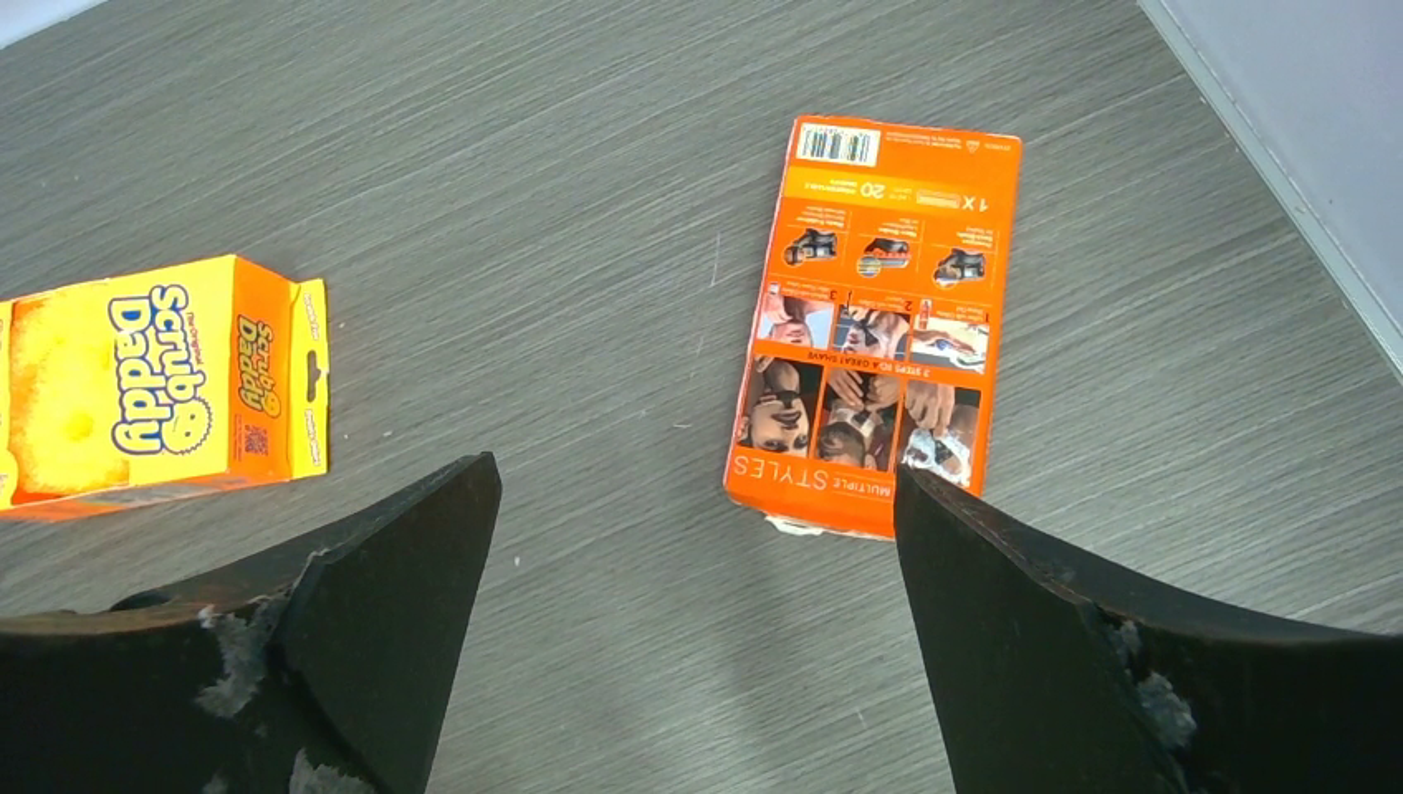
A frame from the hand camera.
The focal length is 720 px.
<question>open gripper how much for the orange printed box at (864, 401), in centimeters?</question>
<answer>Probably around 10.0 centimeters.</answer>
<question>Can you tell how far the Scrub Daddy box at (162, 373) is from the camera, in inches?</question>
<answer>Somewhere near 12.6 inches.</answer>
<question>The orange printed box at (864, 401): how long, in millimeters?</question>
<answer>I make the orange printed box at (864, 401) about 180 millimeters.</answer>
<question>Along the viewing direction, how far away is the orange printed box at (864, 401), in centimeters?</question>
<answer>It's roughly 29.4 centimeters from the lens.</answer>
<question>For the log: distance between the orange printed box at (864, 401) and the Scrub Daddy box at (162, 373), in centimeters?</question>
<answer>31.1 centimeters or so.</answer>
